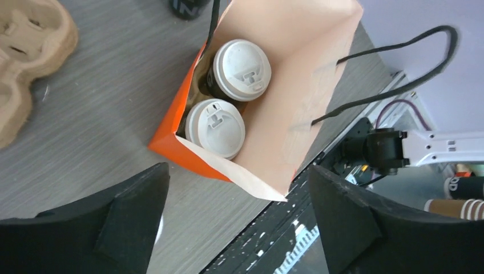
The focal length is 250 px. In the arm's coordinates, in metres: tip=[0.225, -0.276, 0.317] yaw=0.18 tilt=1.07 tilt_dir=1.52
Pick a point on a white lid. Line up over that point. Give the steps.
White lid: at (214, 125)
Where the gripper would land: (219, 169)
Error right in the image ≈ 0.036 m, after correcting for the viewing angle (in raw pixels, the point is left of the landing spot)
Error up in the image ≈ 0.062 m
Image right, in the arm's axes = (cos(yaw), sin(yaw)) = (cos(0.18), sin(0.18)) = (0.984, 0.179)
Image up, in the arm's axes = (-sin(yaw), cos(yaw)) = (-0.179, 0.984)
Move = error right × image right + error up × image up = 0.036 × (0.984, 0.179) + 0.062 × (-0.179, 0.984) = (0.024, 0.067) m
Goal = tip + move = (0.225, -0.276) + (0.024, 0.067) = (0.249, -0.209) m
Distance to move = √(0.024² + 0.067²) = 0.071 m
Lined up to begin with (within 0.02 m)? 0.071 ≥ 0.02, so no
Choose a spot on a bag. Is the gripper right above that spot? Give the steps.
Bag: at (301, 31)
Where the gripper would land: (219, 169)
Error right in the image ≈ 0.127 m
Error up in the image ≈ 0.179 m
Image right, in the arm's axes = (cos(yaw), sin(yaw)) = (cos(0.18), sin(0.18)) = (0.984, 0.179)
Image up, in the arm's axes = (-sin(yaw), cos(yaw)) = (-0.179, 0.984)
Move = error right × image right + error up × image up = 0.127 × (0.984, 0.179) + 0.179 × (-0.179, 0.984) = (0.093, 0.199) m
Goal = tip + move = (0.225, -0.276) + (0.093, 0.199) = (0.318, -0.077) m
Distance to move = √(0.093² + 0.199²) = 0.220 m
Lined up (within 0.02 m)? 0.220 ≥ 0.02, so no
